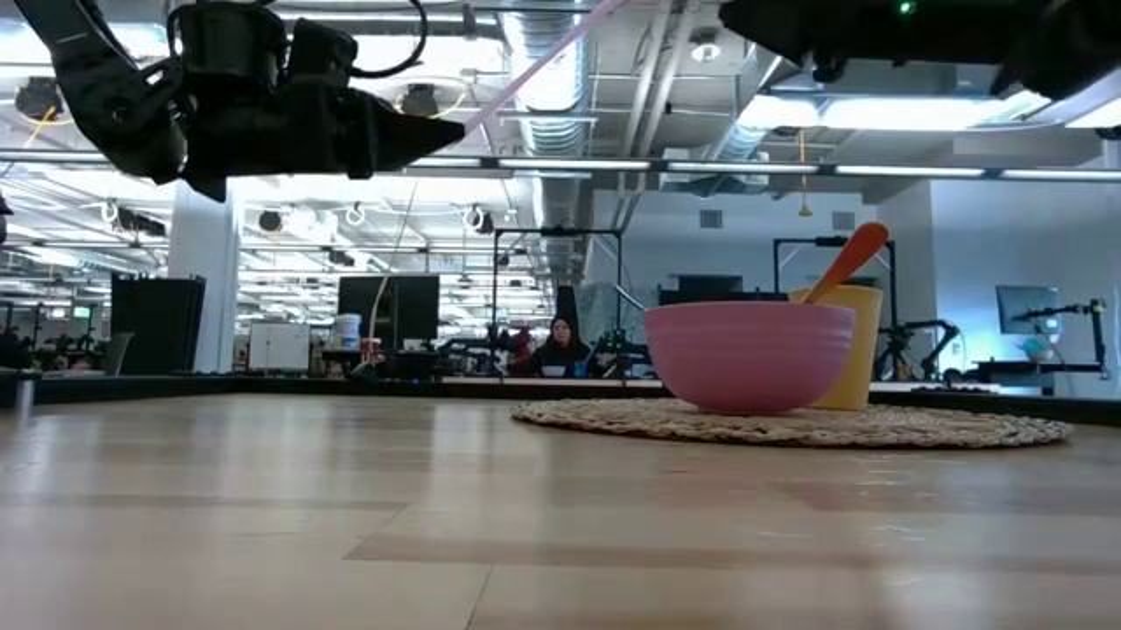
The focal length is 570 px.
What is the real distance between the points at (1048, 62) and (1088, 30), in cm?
2.9
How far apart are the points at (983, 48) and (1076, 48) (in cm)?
5.2
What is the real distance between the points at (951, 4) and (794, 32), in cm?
9.9
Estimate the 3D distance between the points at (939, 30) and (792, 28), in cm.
9.6
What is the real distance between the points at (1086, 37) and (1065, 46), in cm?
1.2
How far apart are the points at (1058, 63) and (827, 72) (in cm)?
15.6
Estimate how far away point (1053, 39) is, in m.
0.385
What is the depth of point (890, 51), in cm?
41.9
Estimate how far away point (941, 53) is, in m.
0.405
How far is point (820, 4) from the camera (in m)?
0.364
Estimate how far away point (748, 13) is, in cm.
45.0
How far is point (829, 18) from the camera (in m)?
0.366
